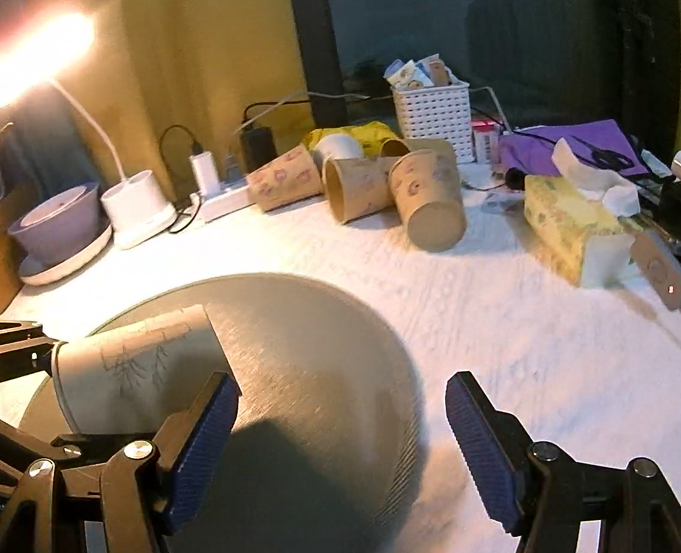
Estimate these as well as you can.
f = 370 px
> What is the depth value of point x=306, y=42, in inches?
19.3
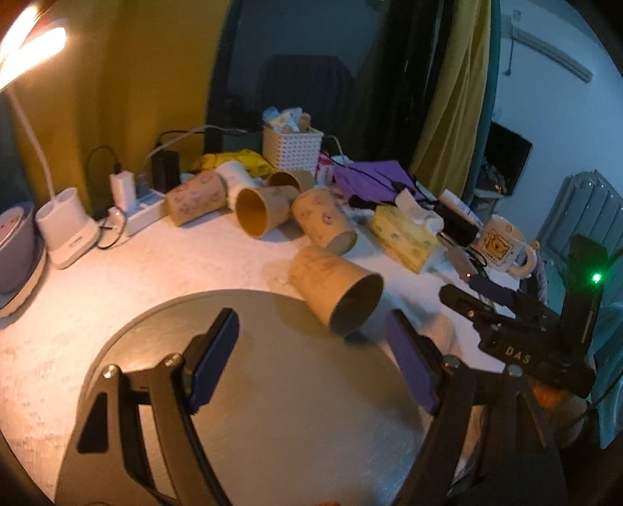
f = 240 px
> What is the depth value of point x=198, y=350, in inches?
3.1
